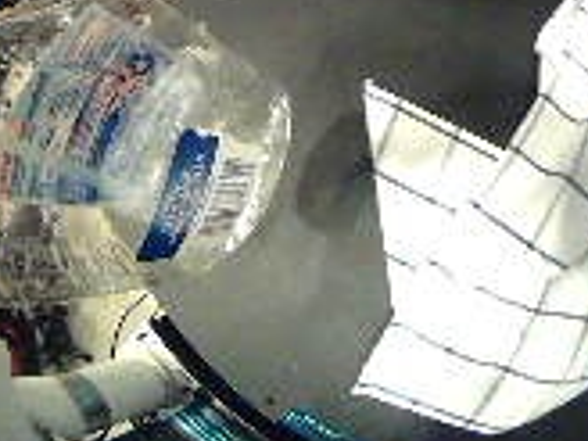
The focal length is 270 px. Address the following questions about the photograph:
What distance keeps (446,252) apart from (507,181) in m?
0.073

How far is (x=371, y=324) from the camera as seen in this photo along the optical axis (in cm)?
24.9

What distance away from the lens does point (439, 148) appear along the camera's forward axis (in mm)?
204

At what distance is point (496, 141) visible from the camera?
19.8cm

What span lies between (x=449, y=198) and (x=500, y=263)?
66 millimetres

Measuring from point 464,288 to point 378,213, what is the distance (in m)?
0.095

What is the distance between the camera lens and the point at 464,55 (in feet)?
0.650

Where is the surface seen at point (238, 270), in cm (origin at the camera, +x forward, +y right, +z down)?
(29.2, -5.5, 5.3)

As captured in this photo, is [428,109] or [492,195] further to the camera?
[428,109]

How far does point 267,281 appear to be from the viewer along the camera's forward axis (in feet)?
0.922

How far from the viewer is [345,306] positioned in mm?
256

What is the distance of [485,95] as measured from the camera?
0.643 feet

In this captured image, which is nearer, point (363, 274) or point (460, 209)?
point (460, 209)

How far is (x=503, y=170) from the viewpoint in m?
0.187

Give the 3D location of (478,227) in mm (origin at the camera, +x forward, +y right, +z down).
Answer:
(197, 140, 18)

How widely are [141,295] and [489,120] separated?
1.930 feet

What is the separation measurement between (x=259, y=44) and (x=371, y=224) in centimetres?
23.7

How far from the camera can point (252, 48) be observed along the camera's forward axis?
27.5 cm

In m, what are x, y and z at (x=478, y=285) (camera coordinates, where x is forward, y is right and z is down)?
(0.196, 0.136, 0.063)

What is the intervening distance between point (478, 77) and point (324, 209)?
189 millimetres

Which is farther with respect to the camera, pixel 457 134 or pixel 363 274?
pixel 363 274
